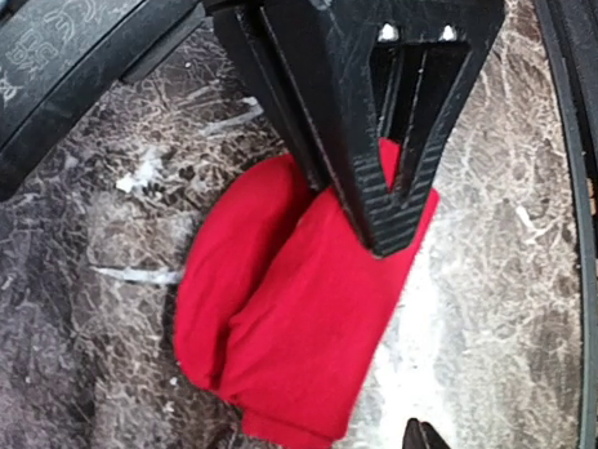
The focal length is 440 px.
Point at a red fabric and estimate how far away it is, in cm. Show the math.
Position in the image: (285, 309)
Endpoints: (242, 407), (329, 189)
Span in pixels = √((329 - 242)² + (407 - 189)²) = 235 px
Actual span ≈ 6.2 cm
Distance = focal length × actual span / span in pixels = 440 × 6.2 / 235 = 11.6 cm
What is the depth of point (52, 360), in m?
0.124
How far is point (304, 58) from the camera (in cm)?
8.8
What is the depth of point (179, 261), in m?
0.140
